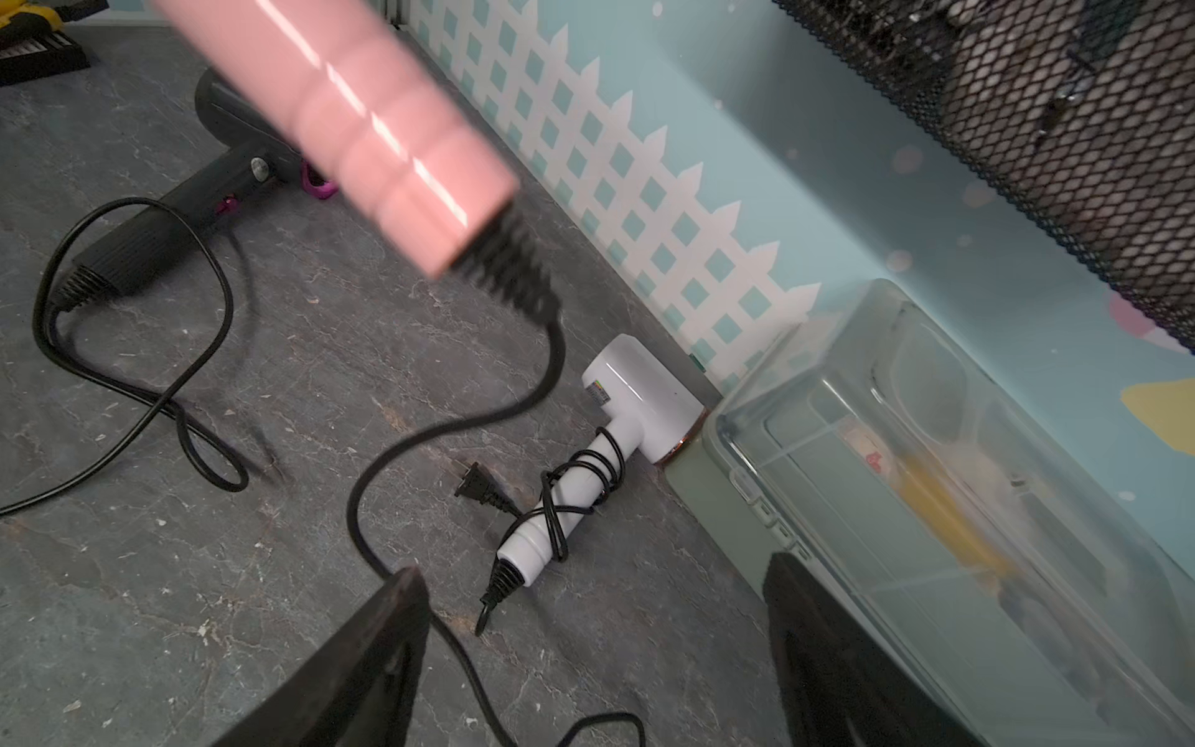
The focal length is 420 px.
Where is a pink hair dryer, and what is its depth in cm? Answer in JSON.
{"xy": [313, 58], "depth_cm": 8.7}
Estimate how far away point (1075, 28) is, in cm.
17.1
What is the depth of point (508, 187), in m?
0.10
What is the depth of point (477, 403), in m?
0.40
